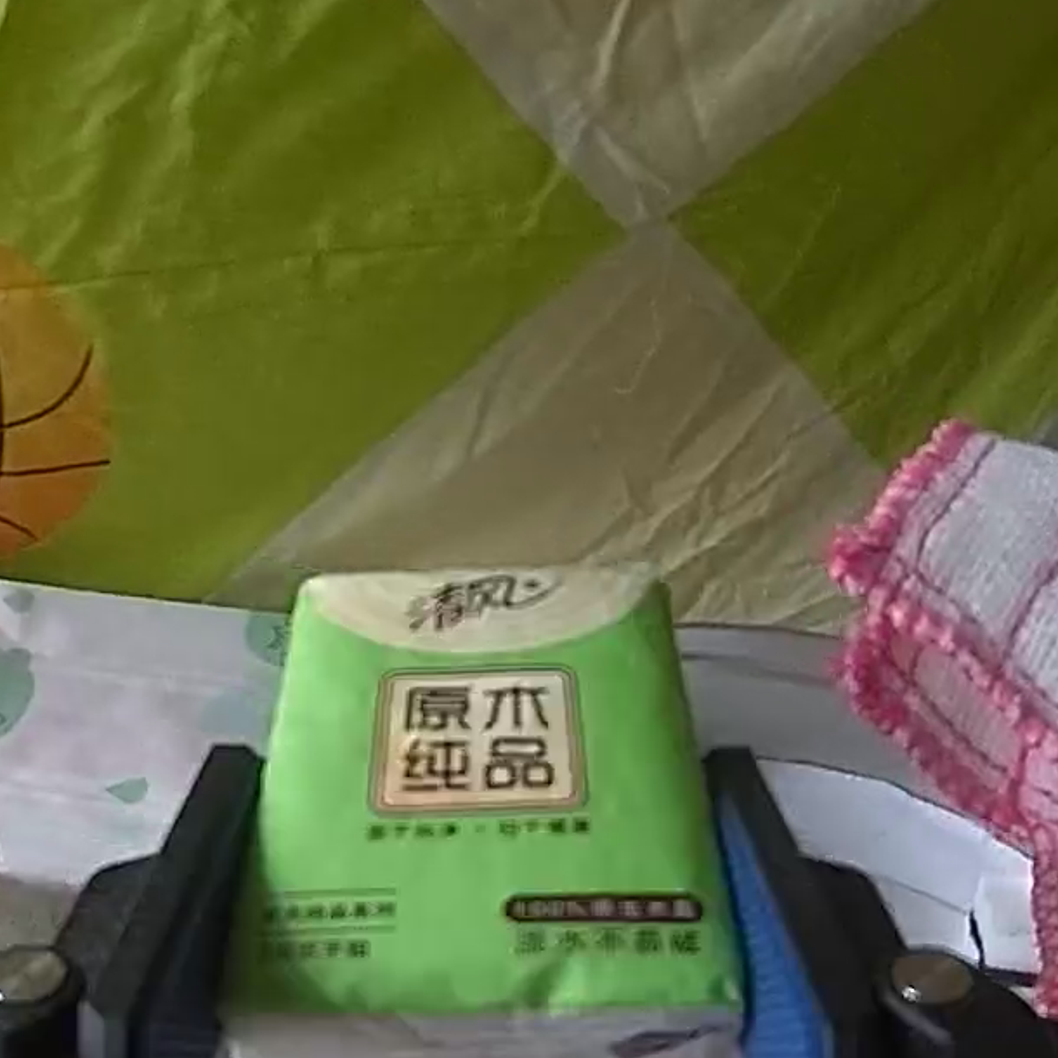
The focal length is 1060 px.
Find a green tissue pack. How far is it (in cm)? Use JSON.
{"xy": [483, 913], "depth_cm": 9.8}
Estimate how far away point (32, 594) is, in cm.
39.3
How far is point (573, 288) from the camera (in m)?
0.358
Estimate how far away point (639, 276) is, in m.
0.360
